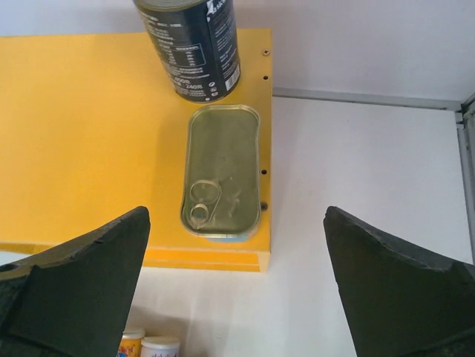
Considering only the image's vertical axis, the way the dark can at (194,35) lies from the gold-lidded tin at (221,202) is up.
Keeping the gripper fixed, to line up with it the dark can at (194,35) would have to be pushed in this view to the right.
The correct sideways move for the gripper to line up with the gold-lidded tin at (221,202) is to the left.
